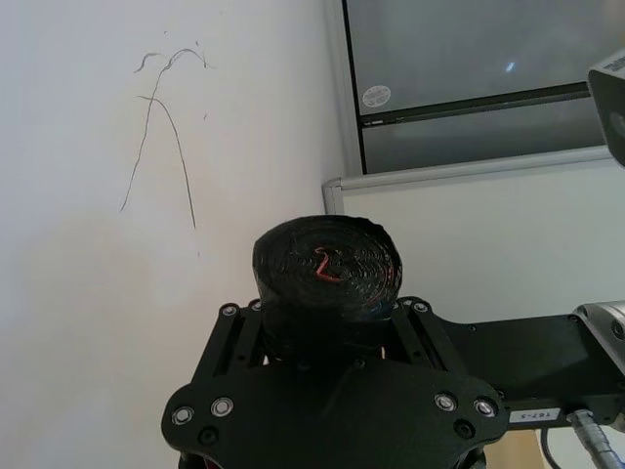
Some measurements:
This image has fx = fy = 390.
Do you know how wide the taller black roll at pixel (326, 271) is? -> Close to 4.6 centimetres.
